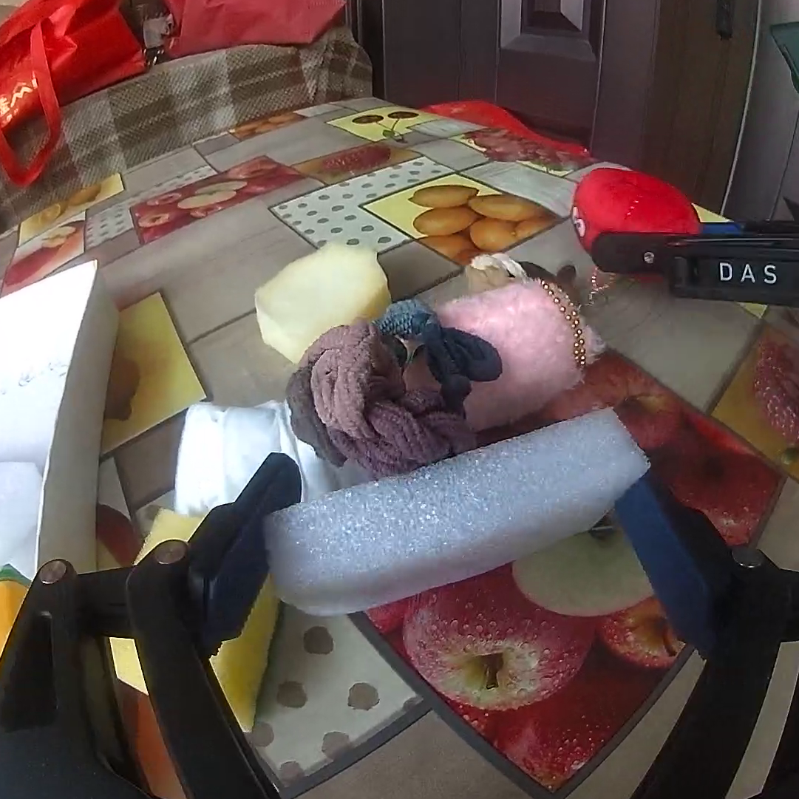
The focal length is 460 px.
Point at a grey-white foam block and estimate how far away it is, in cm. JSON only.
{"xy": [455, 522], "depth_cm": 8.9}
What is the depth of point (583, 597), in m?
0.125
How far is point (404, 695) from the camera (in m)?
0.102
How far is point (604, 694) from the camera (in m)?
0.100
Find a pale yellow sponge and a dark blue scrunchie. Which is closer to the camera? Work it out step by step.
Pale yellow sponge: pixel (322, 300), depth ≈ 20.2 cm
Dark blue scrunchie: pixel (455, 359), depth ≈ 12.2 cm
Comparison: 12.2 < 20.2
Closer to the camera: dark blue scrunchie
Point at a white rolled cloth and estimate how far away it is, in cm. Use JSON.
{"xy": [233, 448], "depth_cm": 12.6}
